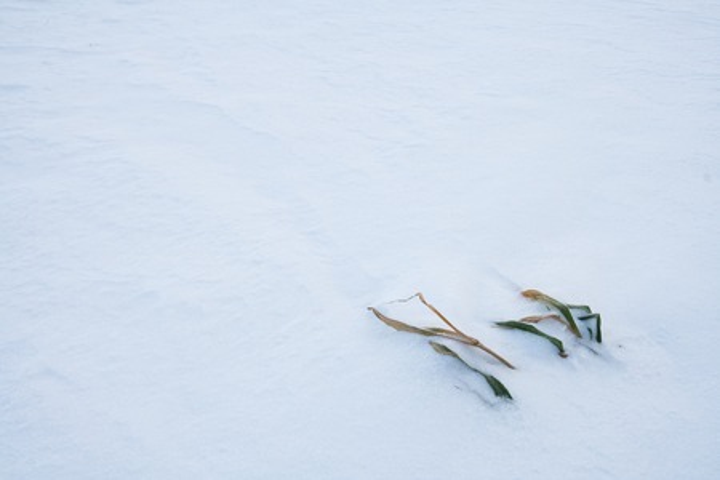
The camera sees the dry grass blade seen at x=439, y=332 at a depth of 0.945m.
The dried plant leaf seen at x=487, y=376 has a depth from the camera of 0.885m.
The dried plant leaf seen at x=487, y=376 and the dry grass blade seen at x=439, y=332 are 0.104m apart.
